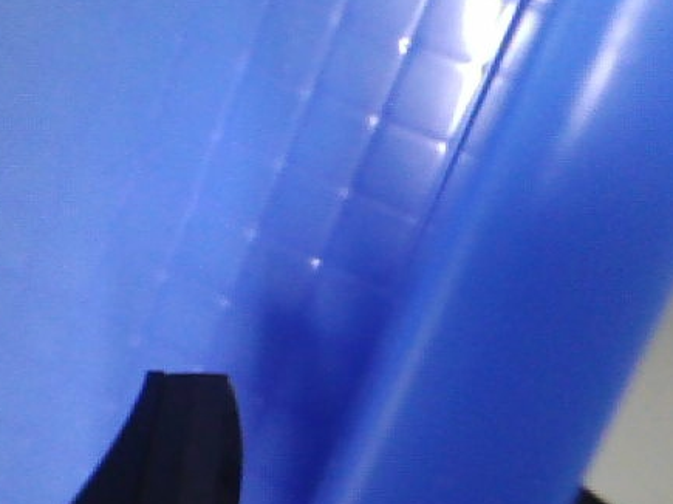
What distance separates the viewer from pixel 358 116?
0.22 m

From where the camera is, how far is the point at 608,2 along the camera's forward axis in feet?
0.23

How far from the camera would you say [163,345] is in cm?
22.9

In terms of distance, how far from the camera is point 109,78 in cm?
22.5

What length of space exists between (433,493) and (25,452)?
198 millimetres

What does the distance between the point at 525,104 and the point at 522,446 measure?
0.105 ft

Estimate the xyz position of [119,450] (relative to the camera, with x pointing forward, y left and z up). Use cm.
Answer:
(8.9, 2.5, -2.3)

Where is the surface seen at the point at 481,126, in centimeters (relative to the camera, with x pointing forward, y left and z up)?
(21.8, -4.1, 3.6)

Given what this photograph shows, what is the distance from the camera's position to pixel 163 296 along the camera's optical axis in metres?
0.23

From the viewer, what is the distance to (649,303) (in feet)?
0.24

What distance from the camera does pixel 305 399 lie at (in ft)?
0.75

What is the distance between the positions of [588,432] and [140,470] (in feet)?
0.15

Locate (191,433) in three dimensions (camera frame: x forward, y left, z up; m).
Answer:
(0.091, 0.017, -0.021)

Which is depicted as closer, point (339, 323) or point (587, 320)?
point (587, 320)

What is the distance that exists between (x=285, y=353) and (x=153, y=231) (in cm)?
5.4

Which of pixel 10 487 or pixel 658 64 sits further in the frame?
pixel 10 487

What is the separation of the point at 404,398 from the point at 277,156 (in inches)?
6.27

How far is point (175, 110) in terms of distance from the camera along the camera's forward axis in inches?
8.84

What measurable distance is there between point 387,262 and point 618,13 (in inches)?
6.15

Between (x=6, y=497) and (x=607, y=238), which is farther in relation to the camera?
(x=6, y=497)

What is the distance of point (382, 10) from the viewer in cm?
21.8
